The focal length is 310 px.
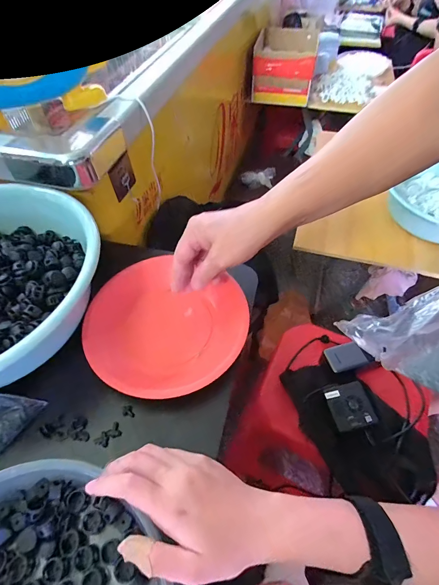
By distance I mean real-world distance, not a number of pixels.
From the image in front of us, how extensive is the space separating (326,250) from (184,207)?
36.2 cm

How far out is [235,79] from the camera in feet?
4.023

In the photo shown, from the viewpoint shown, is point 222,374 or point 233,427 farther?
point 233,427

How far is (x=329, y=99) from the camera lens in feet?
4.238

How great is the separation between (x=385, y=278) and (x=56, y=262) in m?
0.947

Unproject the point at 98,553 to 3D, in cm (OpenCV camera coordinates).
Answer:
(-10.1, 21.8, 25.5)

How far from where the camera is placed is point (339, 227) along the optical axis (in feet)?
2.531

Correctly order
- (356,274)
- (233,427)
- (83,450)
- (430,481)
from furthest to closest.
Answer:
(356,274) → (233,427) → (430,481) → (83,450)

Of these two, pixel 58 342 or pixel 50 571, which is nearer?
pixel 50 571

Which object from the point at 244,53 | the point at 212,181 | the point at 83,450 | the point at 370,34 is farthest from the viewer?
the point at 370,34

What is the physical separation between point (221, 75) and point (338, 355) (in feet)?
3.879

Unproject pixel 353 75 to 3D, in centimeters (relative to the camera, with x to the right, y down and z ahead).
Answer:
(62.4, -101.3, 142.7)

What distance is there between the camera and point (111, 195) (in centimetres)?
49.3

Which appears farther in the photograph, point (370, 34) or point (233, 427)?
point (370, 34)

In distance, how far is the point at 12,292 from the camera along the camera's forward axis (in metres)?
0.348

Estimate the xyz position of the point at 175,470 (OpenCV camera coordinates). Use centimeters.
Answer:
(-3.7, 15.3, 26.2)

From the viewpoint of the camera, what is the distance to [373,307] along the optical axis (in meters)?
1.053

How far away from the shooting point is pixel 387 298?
1.022m

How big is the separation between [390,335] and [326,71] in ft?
5.284

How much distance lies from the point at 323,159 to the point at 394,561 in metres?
0.357

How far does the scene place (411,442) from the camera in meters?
0.541

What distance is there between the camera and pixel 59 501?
272mm

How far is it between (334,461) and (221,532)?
0.384 meters
